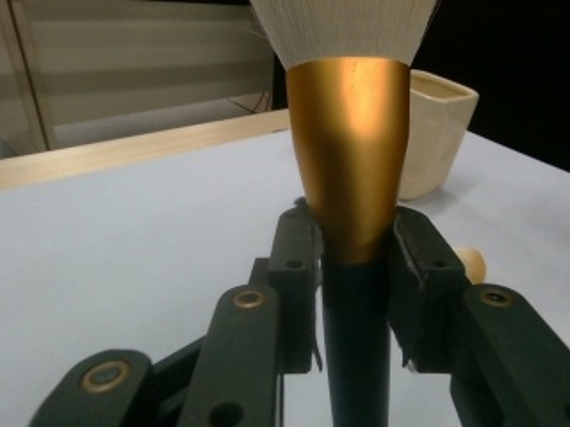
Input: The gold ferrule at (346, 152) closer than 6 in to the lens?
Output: yes
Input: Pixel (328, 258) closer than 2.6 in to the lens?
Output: no
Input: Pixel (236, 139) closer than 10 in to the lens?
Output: no
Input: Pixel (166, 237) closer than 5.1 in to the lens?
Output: no
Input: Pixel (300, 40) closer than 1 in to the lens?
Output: no
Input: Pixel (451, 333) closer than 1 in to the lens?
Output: no
